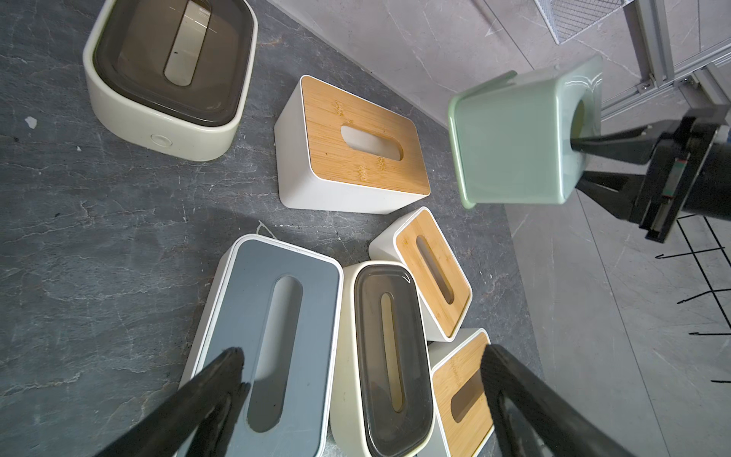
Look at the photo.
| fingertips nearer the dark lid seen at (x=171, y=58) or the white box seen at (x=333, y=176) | the white box |
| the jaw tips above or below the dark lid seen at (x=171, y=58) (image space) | below |
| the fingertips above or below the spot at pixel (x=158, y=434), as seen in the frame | above |
